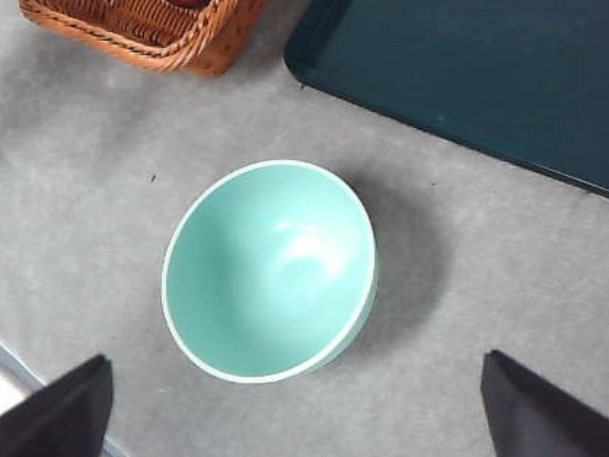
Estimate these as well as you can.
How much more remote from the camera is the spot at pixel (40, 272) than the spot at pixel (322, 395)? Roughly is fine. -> 104 millimeters
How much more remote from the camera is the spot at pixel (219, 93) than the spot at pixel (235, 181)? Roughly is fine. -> 93 millimeters
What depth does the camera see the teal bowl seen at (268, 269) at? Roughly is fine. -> 394 millimeters
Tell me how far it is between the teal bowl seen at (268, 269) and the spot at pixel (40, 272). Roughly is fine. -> 180 millimeters
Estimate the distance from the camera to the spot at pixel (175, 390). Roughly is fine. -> 394 millimeters
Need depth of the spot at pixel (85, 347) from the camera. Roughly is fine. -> 429 millimeters
